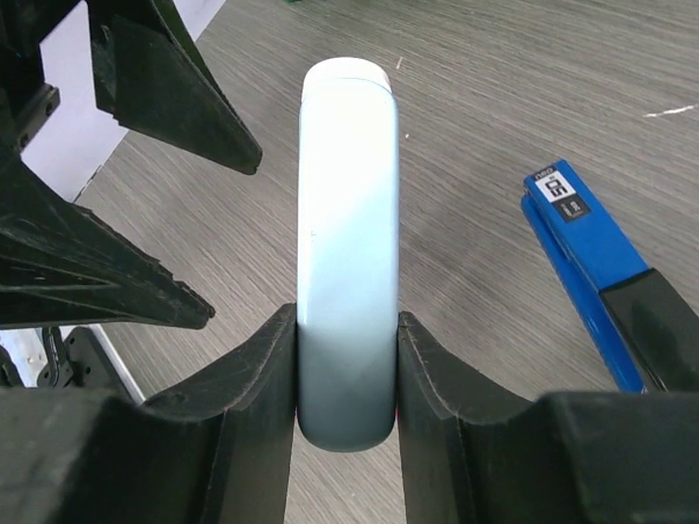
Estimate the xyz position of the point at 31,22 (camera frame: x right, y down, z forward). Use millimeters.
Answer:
(-101, -76, 146)

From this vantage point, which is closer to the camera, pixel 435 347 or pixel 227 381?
pixel 227 381

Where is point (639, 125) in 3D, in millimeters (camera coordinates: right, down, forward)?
(168, -79, 259)

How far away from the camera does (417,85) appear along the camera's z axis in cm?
33.6

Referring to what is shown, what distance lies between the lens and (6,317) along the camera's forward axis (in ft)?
0.498

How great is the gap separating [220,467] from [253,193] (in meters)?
0.332

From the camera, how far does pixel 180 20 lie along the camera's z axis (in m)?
0.183

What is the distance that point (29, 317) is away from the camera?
0.154m

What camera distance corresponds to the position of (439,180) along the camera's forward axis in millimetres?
305

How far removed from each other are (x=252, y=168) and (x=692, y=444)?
21.5 centimetres

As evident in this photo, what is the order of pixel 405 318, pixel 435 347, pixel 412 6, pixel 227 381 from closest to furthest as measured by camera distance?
pixel 227 381 < pixel 435 347 < pixel 405 318 < pixel 412 6

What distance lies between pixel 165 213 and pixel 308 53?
0.633 feet

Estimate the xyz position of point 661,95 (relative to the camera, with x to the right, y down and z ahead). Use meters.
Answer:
(0.181, -0.096, 0.259)

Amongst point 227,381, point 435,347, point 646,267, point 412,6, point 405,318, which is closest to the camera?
point 227,381

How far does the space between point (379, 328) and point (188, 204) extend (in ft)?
1.088

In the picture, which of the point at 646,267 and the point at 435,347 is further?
the point at 646,267

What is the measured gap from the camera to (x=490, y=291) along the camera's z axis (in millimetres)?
269

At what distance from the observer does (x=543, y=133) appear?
11.14 inches

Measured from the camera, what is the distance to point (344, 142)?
121 mm

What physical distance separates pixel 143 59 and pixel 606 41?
0.271 metres

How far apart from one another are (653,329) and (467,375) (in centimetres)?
12.8

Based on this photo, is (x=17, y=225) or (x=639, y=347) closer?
(x=17, y=225)

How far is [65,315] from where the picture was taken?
0.159 m
